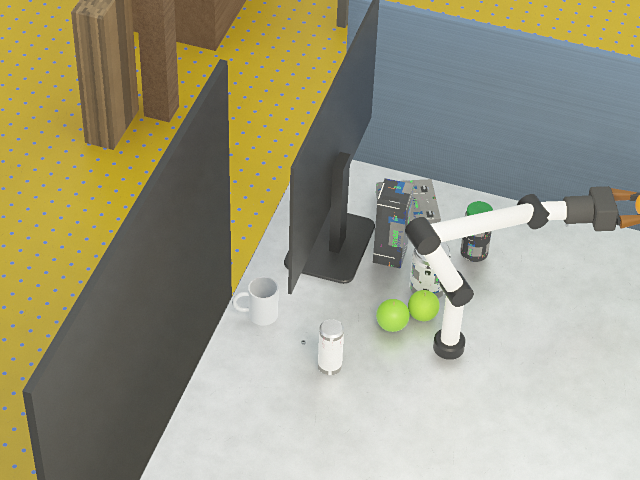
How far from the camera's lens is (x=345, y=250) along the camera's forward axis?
12.327ft

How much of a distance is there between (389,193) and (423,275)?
200 millimetres

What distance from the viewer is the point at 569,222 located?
11.475 feet

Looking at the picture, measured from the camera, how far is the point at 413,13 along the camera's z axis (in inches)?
160.02

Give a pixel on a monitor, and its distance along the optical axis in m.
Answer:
[331,171], 3.567 m

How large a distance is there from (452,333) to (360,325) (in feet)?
0.744

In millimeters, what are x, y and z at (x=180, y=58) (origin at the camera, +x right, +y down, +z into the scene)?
(-477, -621, 5466)

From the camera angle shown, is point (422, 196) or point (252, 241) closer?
point (422, 196)

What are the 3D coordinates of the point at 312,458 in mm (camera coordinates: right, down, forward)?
(-16, 458, 3351)

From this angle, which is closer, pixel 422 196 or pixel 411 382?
pixel 411 382

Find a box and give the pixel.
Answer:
(392, 222)

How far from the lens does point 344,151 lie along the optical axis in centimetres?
365.5

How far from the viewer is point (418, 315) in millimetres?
3587

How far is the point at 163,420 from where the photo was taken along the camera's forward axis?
4168 millimetres

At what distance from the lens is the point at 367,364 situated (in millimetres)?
3532

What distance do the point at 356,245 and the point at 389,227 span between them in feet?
0.484

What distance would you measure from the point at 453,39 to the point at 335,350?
40.60 inches

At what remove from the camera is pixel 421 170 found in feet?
14.548

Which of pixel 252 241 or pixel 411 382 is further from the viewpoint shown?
pixel 252 241
